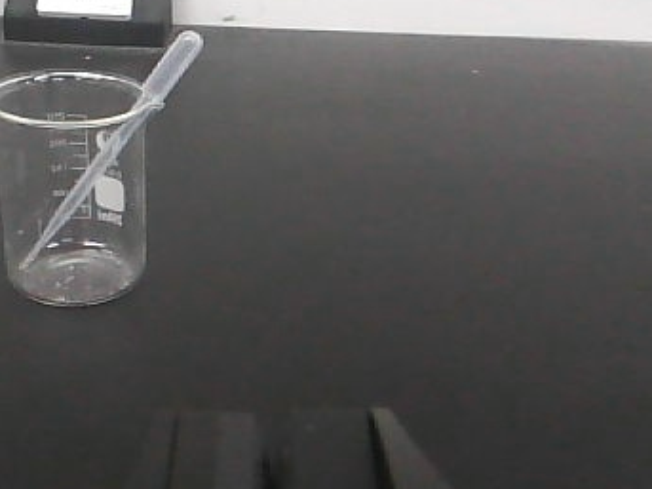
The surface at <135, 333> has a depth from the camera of 42 cm.
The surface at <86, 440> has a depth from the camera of 36 cm.
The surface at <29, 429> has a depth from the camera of 36 cm.
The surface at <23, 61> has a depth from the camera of 78 cm.
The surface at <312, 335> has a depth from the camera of 43 cm.
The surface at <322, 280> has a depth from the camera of 48 cm.
